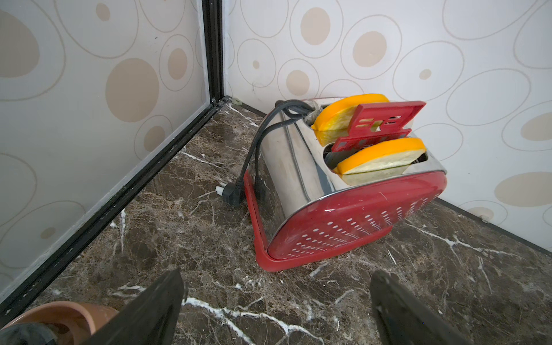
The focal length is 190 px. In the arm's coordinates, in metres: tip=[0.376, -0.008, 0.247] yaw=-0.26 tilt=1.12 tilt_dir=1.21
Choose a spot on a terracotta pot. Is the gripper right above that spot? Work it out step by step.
Terracotta pot: at (59, 314)
Where the gripper would land: (238, 310)
Gap right in the picture ≈ -0.171 m
Gap up in the picture ≈ -0.009 m
Picture right, in the arm's axes = (cos(yaw), sin(yaw)) = (cos(-0.26), sin(-0.26)) = (0.966, -0.257)
Picture up, in the arm's axes = (-sin(yaw), cos(yaw)) = (0.257, 0.966)
Move = gap right × picture right + gap up × picture up = -0.171 × (0.966, -0.257) + (-0.009) × (0.257, 0.966) = (-0.167, 0.035) m
Target = tip + move = (0.376, -0.008) + (-0.167, 0.035) = (0.209, 0.027) m
Length of the move = √((-0.167)² + 0.035²) = 0.171 m
Lined up (within 0.02 m)? 0.171 ≥ 0.02, so no
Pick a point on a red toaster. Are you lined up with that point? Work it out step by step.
Red toaster: at (343, 208)
Where the gripper would land: (238, 310)
Gap right in the picture ≈ 0.082 m
Gap up in the picture ≈ 0.070 m
Picture right, in the arm's axes = (cos(yaw), sin(yaw)) = (cos(-0.26), sin(-0.26)) = (0.966, -0.257)
Picture up, in the arm's axes = (-sin(yaw), cos(yaw)) = (0.257, 0.966)
Move = gap right × picture right + gap up × picture up = 0.082 × (0.966, -0.257) + 0.070 × (0.257, 0.966) = (0.097, 0.047) m
Target = tip + move = (0.376, -0.008) + (0.097, 0.047) = (0.473, 0.039) m
Length of the move = √(0.097² + 0.047²) = 0.108 m
Lined up (within 0.02 m)? 0.108 ≥ 0.02, so no
